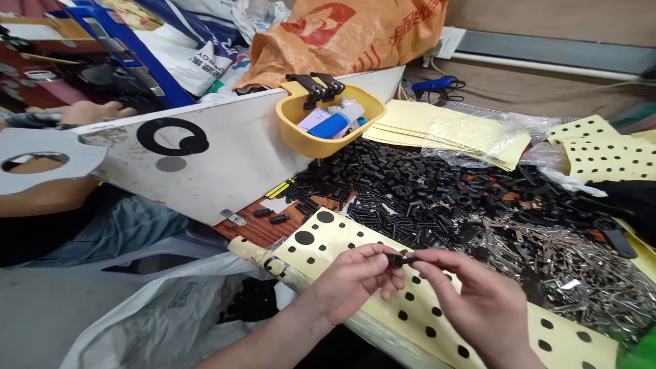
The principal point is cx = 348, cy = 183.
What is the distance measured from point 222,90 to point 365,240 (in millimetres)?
764

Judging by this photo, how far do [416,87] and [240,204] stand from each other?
814mm

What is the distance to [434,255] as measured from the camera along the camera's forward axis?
168mm

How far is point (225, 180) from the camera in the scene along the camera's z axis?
0.27 meters

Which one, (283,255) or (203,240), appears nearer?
(283,255)

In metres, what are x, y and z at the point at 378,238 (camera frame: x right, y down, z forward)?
(0.056, 0.139, 0.308)

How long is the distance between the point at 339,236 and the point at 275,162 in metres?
0.24

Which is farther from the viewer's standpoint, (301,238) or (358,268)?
(301,238)

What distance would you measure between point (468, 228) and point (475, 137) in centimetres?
34.6

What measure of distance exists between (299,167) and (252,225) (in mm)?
206

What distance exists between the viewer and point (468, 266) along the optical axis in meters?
0.15

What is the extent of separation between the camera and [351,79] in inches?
39.26

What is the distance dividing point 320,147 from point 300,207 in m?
0.19

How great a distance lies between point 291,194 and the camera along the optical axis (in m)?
0.39

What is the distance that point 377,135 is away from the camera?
54.5cm

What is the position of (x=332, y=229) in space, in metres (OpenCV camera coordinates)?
(-0.032, 0.121, 0.322)

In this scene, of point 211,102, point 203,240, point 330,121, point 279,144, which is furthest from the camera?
point 203,240

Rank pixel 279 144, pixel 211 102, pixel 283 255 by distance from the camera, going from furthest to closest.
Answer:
pixel 279 144, pixel 283 255, pixel 211 102

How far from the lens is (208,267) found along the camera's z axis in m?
0.37

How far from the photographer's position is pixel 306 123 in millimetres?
276

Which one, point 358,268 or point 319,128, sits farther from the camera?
point 319,128

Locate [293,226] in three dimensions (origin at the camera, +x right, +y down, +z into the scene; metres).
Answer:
(-0.113, 0.119, 0.333)

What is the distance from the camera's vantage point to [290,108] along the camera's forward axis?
0.25 m
